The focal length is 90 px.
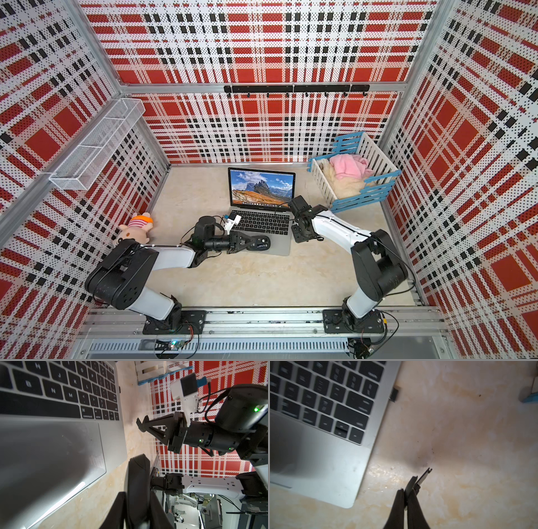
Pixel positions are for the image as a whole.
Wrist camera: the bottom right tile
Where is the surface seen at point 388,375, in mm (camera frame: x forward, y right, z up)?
(108, -19, 73)

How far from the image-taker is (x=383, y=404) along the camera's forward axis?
0.114 m

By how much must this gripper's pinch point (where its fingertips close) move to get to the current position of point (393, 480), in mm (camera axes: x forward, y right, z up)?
(49, -18, -2)

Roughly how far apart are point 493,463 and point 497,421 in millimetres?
61

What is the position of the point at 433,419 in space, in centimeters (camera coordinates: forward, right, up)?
(13.0, 4.0, 3.2)

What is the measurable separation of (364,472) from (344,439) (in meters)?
0.051

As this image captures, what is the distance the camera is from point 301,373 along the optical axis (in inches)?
4.06

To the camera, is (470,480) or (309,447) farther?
(470,480)

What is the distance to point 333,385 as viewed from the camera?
107mm

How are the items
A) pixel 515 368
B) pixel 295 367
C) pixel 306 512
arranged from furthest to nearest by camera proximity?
pixel 306 512, pixel 515 368, pixel 295 367

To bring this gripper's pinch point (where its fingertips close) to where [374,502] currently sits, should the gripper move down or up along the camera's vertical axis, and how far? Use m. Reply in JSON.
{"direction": "down", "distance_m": 0.036}

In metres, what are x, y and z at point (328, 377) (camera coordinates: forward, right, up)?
(0.105, -0.086, 0.070)

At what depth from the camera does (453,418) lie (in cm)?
13.1

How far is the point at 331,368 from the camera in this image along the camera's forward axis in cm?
10.4

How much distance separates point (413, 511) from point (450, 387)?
0.139 metres

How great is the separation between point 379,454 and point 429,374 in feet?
0.391

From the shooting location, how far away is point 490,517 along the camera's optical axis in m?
0.169

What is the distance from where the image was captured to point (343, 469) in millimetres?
127

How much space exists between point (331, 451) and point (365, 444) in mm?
45

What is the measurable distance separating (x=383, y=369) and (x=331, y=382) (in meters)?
0.061

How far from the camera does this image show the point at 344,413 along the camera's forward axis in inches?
4.47

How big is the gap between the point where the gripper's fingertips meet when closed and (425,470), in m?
0.060

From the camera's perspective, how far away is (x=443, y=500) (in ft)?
0.514

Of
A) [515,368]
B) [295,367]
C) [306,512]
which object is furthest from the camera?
[306,512]

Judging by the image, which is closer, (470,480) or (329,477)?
(329,477)

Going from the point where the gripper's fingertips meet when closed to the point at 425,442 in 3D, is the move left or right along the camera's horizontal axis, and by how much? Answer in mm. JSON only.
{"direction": "right", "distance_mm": 30}

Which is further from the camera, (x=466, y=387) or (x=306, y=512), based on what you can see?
(x=306, y=512)
